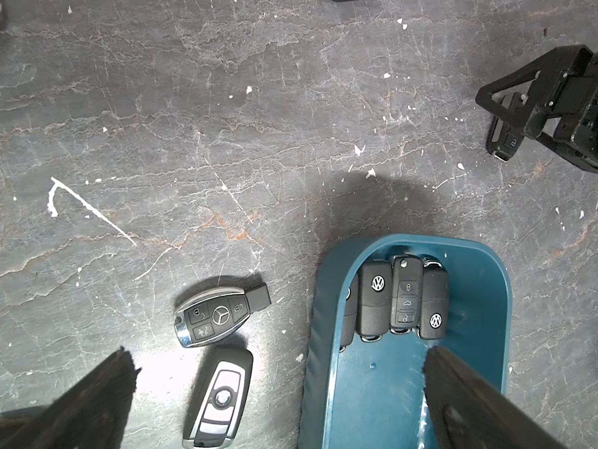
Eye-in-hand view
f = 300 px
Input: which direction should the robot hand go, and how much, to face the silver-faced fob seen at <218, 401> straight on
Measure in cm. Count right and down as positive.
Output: (-4.5, 13.9)
